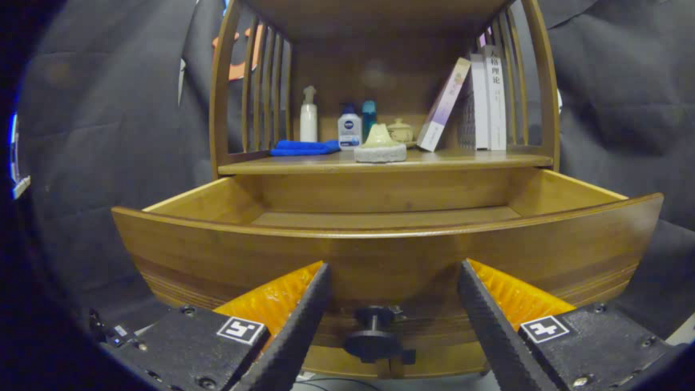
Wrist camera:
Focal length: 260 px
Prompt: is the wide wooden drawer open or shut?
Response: pulled open

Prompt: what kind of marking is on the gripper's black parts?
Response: black and white square tags

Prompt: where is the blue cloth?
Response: the blue cloth is on the wooden shelf, next to the white pump bottle.

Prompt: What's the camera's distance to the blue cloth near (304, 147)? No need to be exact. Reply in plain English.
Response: Roughly 56 centimeters from the viewpoint.

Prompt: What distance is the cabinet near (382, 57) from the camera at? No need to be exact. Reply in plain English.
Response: Close to 60 centimeters.

